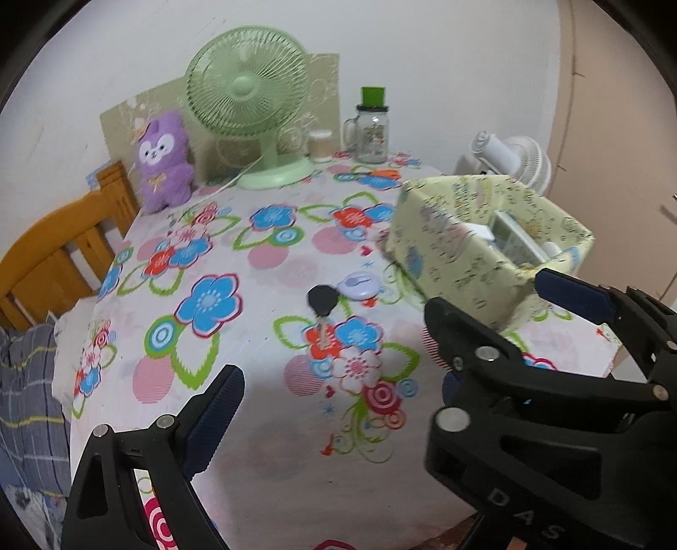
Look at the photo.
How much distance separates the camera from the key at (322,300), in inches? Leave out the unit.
10.1
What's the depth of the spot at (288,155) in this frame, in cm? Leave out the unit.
54.3
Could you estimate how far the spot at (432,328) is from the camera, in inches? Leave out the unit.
4.2
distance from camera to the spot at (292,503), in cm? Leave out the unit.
13.3
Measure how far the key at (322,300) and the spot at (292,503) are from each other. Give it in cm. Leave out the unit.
18.5
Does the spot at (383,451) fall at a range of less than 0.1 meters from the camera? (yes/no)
No
